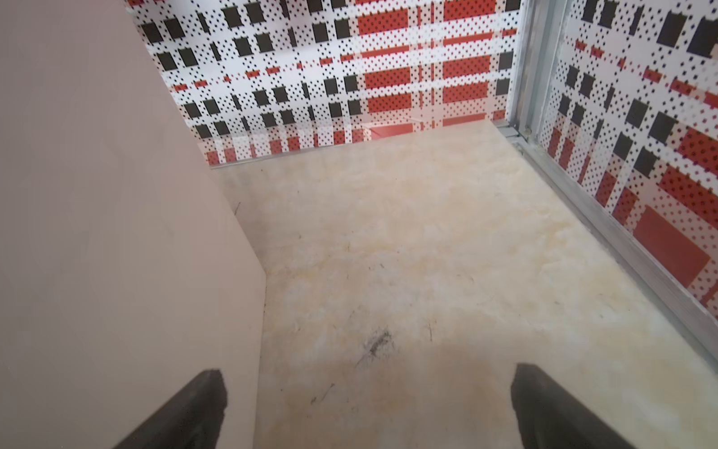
- excess range of the spot at (414, 8) relative to the spot at (634, 331): 19.0 cm
- farther target (the spot at (319, 200), the spot at (489, 334)): the spot at (319, 200)
- the spot at (660, 275) z distance from camera: 28.5 cm
